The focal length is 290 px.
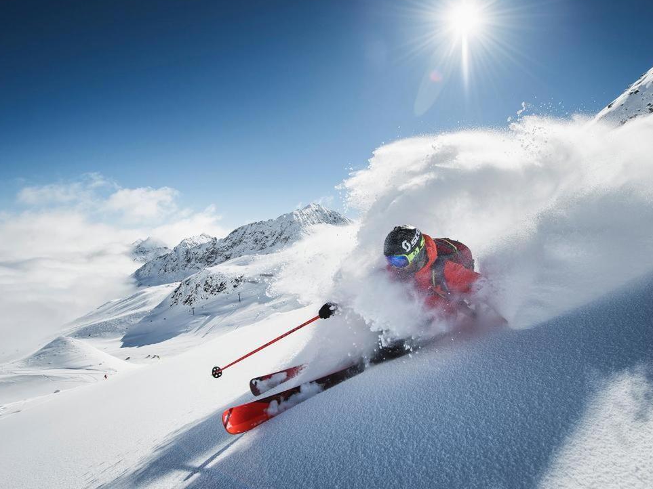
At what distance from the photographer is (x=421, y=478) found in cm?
187

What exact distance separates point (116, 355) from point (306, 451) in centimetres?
8721

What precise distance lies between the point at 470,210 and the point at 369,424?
5624 millimetres

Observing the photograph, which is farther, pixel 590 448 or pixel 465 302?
pixel 465 302

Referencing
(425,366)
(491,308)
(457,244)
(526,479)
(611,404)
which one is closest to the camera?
(526,479)

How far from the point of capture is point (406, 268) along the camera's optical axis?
14.3 feet

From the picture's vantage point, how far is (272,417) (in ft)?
11.3

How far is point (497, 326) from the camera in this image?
12.0ft

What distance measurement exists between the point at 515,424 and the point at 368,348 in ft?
8.09

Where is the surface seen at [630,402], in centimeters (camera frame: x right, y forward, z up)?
(192, 191, -100)

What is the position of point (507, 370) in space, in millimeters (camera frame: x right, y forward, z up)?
(1598, 2653, -1112)

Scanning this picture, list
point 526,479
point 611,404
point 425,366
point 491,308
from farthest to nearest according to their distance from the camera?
1. point 491,308
2. point 425,366
3. point 611,404
4. point 526,479

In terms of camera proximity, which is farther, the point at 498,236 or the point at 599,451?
the point at 498,236

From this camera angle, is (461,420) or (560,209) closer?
(461,420)

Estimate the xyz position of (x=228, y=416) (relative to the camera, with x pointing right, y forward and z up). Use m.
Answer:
(-1.09, 3.28, -1.91)

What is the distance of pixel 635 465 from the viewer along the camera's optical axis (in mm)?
1546

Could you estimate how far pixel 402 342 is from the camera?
4118 mm

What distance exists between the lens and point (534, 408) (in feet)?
6.99

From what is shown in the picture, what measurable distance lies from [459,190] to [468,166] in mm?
682

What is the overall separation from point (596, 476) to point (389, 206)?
6.05 meters

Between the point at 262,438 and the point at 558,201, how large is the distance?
5544mm

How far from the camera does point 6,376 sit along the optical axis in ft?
102

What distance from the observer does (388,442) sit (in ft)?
7.45
